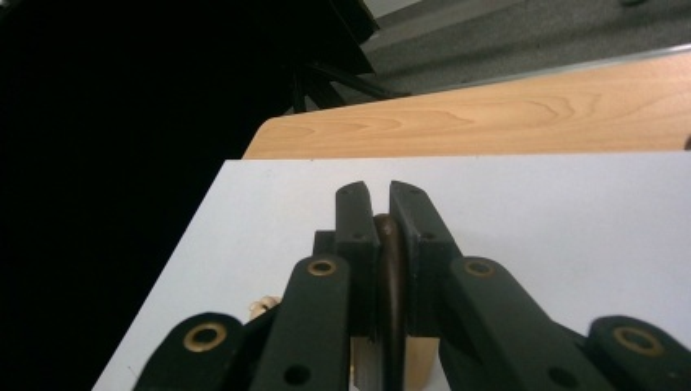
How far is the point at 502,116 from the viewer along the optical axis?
1.057ft

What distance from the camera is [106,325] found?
1015mm

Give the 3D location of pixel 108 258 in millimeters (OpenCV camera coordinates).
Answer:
(-680, 182, 1012)

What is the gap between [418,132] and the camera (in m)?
0.38

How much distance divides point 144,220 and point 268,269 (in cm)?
89.7

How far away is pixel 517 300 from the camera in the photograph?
0.06m

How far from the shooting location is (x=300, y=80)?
1.49m

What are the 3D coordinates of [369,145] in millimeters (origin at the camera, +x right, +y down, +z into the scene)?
(28, -57, 410)

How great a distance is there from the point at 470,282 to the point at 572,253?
18.7 centimetres

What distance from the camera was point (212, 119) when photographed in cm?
125.3

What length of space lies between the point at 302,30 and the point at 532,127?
125.8 cm

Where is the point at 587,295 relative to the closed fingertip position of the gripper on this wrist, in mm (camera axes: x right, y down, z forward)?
(129, 51, 87)

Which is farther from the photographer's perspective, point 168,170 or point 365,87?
point 365,87

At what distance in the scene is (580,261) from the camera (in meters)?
0.21

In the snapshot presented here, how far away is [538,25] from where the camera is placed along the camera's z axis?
1250 mm

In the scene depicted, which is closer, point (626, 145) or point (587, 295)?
point (587, 295)

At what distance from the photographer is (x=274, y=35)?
1355 millimetres

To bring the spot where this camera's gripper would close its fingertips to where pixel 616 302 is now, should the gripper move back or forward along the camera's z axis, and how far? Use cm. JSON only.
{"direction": "forward", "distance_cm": 7.8}

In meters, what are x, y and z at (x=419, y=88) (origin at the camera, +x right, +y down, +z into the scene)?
(0.305, -0.433, 1.442)

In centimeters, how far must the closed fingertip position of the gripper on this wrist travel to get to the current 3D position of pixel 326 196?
26.4

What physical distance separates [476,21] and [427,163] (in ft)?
4.61

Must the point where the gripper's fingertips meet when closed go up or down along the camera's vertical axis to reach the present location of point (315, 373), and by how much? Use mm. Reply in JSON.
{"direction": "down", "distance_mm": 18}

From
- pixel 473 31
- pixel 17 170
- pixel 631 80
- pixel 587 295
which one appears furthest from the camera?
pixel 473 31

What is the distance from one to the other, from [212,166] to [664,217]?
1.25m

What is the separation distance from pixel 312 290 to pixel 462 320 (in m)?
0.03

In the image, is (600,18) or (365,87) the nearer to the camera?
(600,18)

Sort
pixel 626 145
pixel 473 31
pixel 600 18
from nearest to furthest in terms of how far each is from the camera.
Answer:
pixel 626 145, pixel 600 18, pixel 473 31
